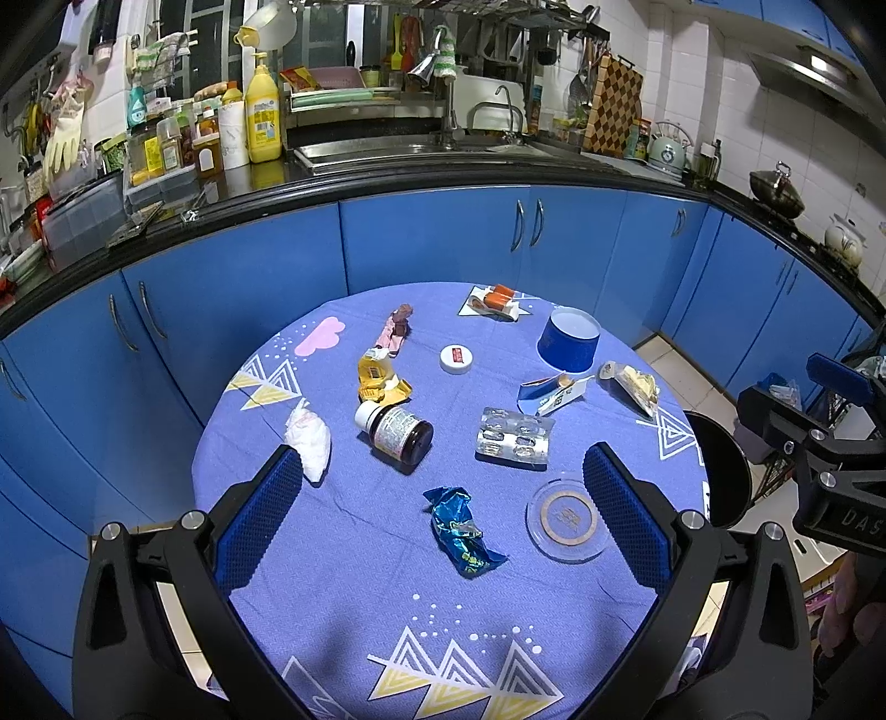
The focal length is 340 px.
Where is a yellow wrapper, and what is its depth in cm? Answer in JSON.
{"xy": [380, 380], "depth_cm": 36.9}
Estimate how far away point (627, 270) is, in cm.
95.5
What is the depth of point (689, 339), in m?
1.33
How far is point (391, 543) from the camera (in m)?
0.25
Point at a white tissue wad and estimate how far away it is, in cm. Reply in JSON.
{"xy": [309, 437], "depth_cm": 29.3}
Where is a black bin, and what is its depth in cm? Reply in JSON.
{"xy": [720, 471], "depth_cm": 42.5}
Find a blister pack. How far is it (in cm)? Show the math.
Pixel: (514, 437)
Edges: (478, 430), (549, 445)
Size in the image = √((549 − 478)² + (445 − 430)²) = 73 px
True size ≈ 7.5 cm
Depth = focal length × true size / size in the image = 340 × 7.5 / 73 = 34.9 cm
